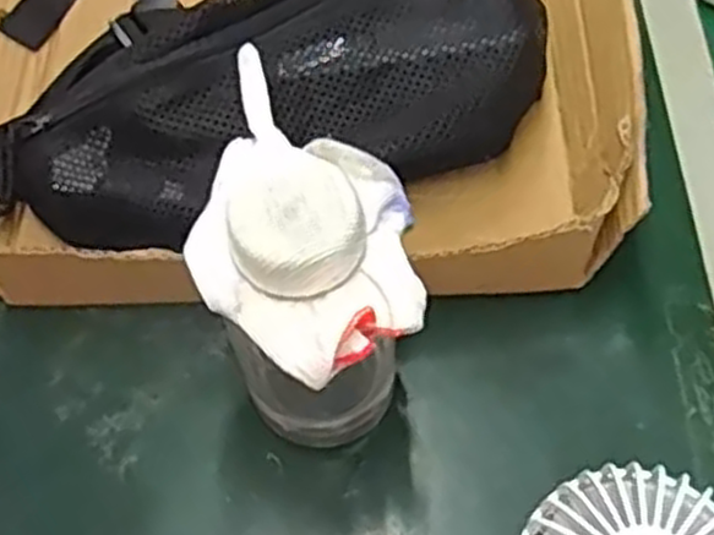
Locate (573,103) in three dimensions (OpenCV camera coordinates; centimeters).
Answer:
(10.8, -8.3, 46.8)

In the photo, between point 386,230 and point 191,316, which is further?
point 191,316

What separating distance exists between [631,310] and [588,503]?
0.364ft

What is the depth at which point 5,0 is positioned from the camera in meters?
0.506

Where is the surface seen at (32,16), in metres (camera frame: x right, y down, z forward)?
(-0.188, -0.145, 0.516)

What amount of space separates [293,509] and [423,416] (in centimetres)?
6.8

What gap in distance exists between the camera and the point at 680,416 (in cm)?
40.0

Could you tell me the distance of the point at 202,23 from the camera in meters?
0.423

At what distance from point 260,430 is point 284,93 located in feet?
0.512

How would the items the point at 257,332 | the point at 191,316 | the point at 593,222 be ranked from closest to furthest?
the point at 257,332 → the point at 593,222 → the point at 191,316

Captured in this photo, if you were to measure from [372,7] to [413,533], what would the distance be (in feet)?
0.791

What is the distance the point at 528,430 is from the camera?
1.324 ft

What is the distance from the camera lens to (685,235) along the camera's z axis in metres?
0.442

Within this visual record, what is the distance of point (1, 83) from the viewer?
19.23 inches

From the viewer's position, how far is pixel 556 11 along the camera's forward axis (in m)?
0.503

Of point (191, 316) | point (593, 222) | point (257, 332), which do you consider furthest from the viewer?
point (191, 316)

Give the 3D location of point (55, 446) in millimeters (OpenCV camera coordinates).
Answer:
(-134, 79, 403)

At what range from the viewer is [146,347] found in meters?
0.429

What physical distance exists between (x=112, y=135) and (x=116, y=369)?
0.109 m

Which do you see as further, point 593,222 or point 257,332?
point 593,222

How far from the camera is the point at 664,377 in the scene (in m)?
0.409

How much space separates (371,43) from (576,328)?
164 millimetres
